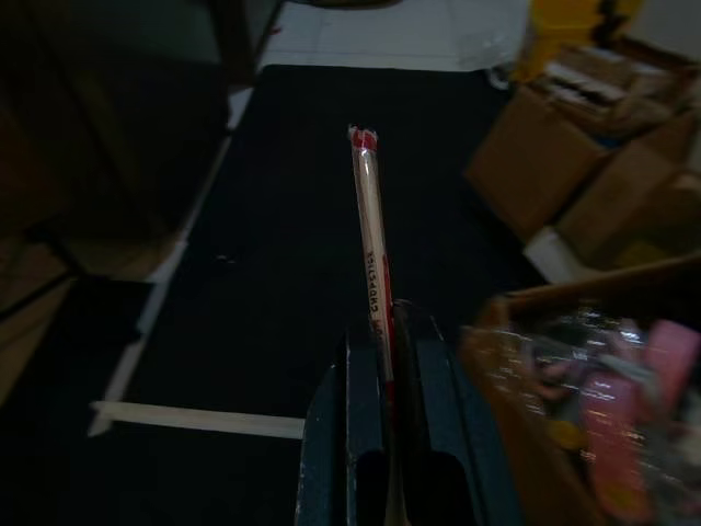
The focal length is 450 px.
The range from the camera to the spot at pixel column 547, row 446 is 44.5 centimetres.
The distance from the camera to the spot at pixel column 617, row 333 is 49.2 centimetres.
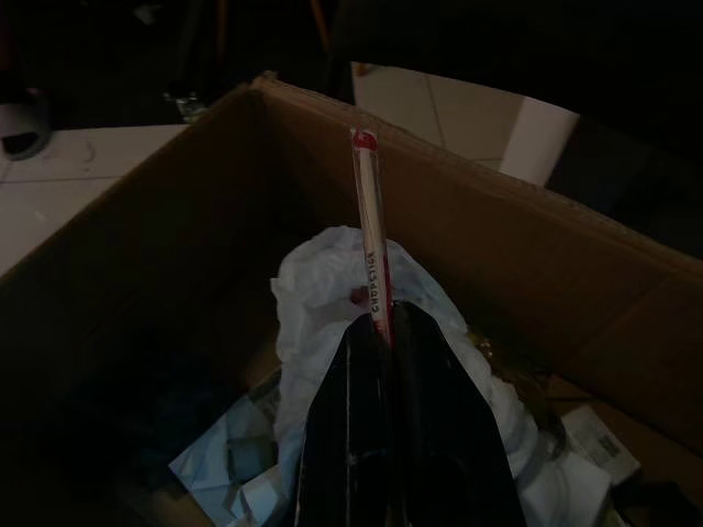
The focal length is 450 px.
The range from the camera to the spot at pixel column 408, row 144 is 28.8 centimetres.
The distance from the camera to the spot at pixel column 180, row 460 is 31.1 centimetres.
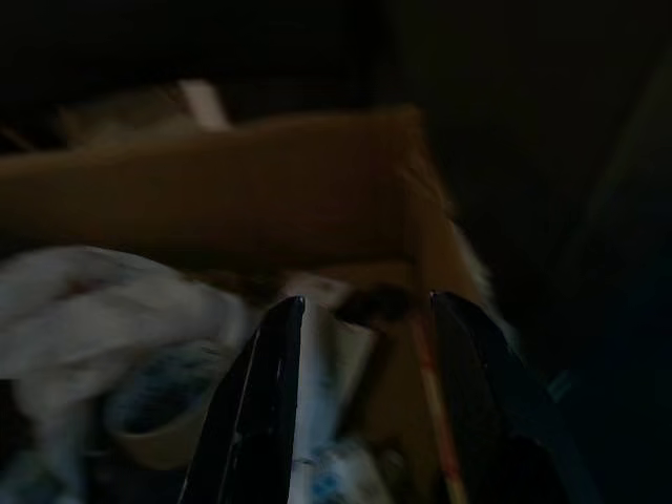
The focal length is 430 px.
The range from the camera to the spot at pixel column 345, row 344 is 34.8 centimetres.
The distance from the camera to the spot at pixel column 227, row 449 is 6.7 centimetres.
